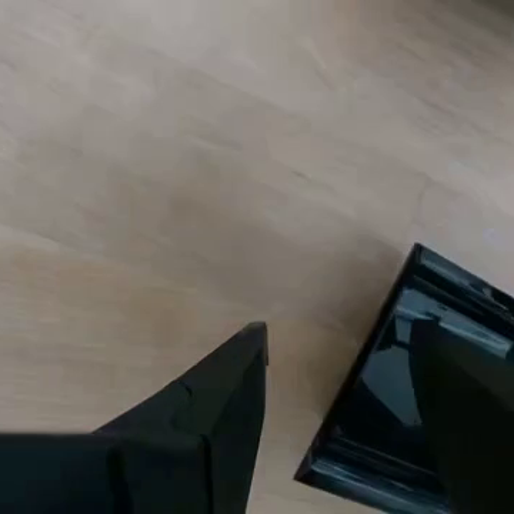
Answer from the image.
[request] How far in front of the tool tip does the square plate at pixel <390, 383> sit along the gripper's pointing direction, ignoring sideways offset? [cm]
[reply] About 1.3 centimeters.
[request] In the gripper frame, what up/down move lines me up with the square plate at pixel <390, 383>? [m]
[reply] Move 0.022 meters down.
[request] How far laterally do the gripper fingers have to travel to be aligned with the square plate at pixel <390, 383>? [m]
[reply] My estimate is 0.018 meters right.
